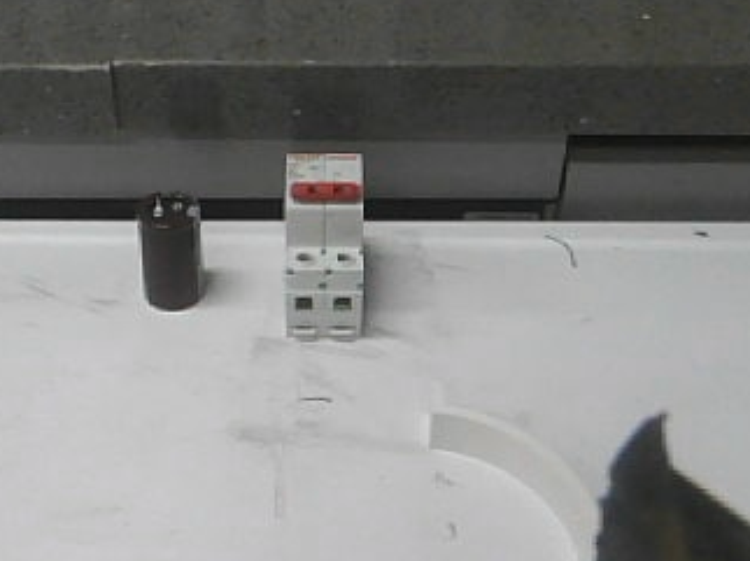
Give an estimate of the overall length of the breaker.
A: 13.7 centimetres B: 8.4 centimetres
B: 8.4 centimetres
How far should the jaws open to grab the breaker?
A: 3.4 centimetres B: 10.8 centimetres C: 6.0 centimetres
A: 3.4 centimetres
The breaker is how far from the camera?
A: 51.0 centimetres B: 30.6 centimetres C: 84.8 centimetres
A: 51.0 centimetres
